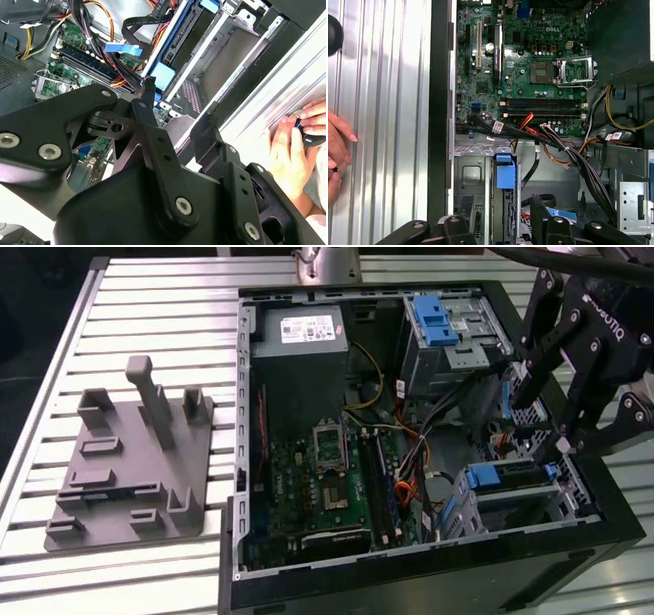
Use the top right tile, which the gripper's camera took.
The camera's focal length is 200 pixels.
- How far from the camera would you say the disk @ (505, 176) is (meters)? Digits only.
= 0.232
- Depth estimate for pixel (594, 181), please. In meters, please. Digits only.
= 0.275
- Is pixel (602, 13) more than 0.2 m from where the picture was taken?
= yes
- Estimate the camera's range to pixel (344, 189). In meters, please. Digits only.
= 0.379
- How far away does pixel (522, 104) sit from the point where this was shot (meters)? Digits only.
= 0.367
